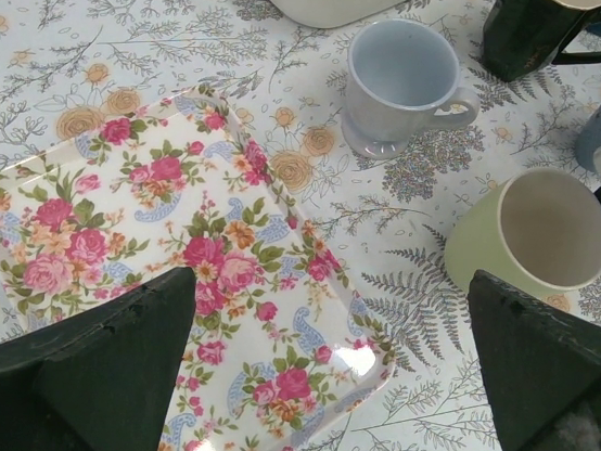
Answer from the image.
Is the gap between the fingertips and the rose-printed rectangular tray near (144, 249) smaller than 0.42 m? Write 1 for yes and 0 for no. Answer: 1
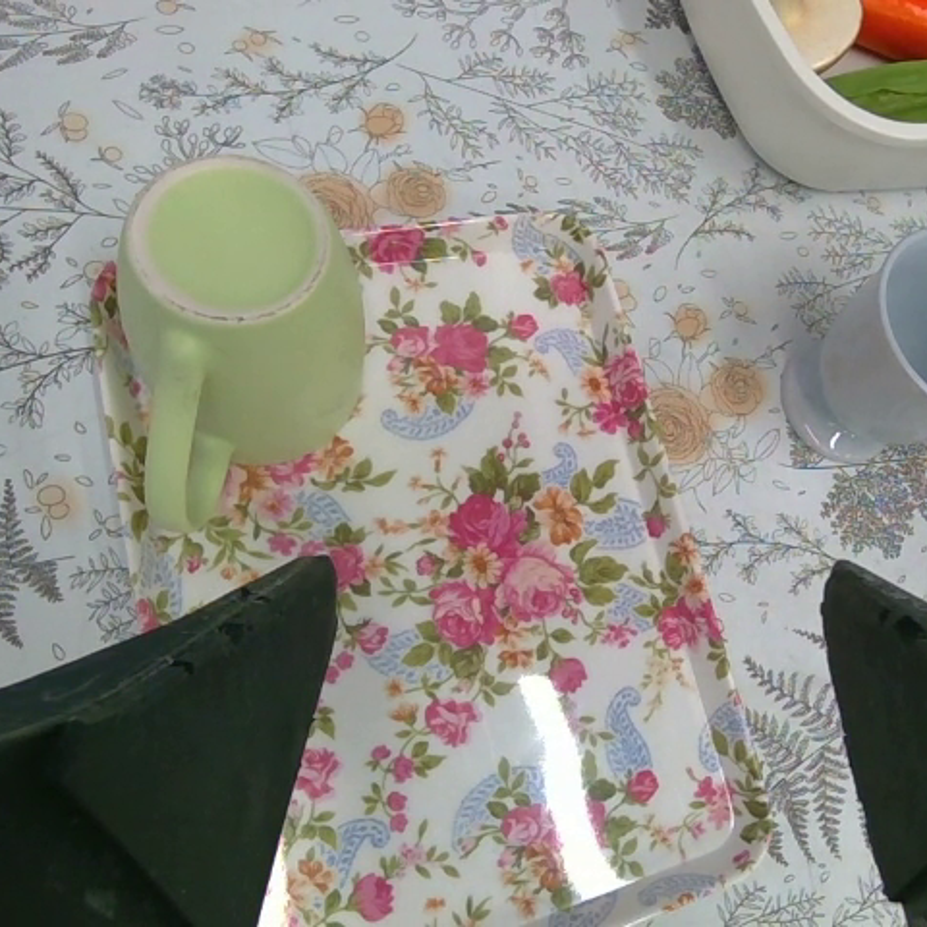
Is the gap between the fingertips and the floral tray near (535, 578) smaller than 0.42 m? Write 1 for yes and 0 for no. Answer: 1
